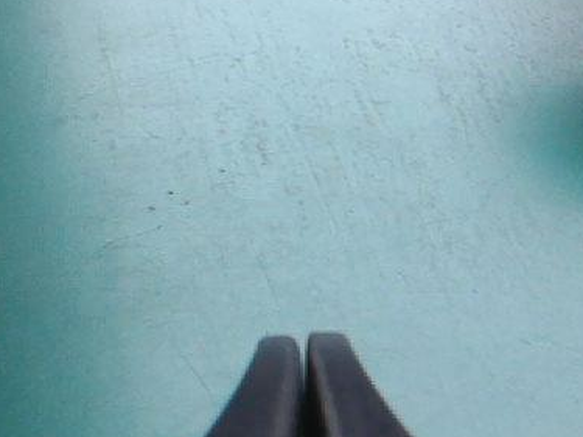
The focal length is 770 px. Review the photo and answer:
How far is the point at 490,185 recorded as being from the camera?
394 millimetres

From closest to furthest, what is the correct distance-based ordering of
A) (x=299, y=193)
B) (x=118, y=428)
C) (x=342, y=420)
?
(x=342, y=420) → (x=118, y=428) → (x=299, y=193)

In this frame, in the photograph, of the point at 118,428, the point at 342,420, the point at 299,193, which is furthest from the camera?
the point at 299,193

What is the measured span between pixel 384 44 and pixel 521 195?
0.139 meters

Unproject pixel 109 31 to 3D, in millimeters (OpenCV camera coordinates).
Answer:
(-107, -110, 450)

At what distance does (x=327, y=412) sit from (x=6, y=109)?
0.348 metres

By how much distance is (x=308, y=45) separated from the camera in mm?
463

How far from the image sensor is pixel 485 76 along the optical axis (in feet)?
1.502

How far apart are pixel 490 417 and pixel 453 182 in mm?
131

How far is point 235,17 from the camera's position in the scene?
47.5 cm

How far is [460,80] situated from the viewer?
453 mm

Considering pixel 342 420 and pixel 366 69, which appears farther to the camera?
pixel 366 69

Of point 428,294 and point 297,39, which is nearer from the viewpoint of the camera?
point 428,294

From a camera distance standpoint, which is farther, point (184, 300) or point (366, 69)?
point (366, 69)

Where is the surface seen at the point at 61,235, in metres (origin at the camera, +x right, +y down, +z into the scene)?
(-0.102, 0.007, 0.345)

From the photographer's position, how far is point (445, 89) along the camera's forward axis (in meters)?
0.446

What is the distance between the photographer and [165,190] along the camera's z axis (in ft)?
1.217

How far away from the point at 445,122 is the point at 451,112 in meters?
0.011

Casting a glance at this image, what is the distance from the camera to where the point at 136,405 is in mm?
294

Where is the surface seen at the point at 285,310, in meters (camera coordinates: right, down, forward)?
(-0.003, 0.039, 0.330)

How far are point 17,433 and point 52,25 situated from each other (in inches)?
10.05

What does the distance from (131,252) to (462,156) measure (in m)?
0.181

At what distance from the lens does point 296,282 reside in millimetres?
341
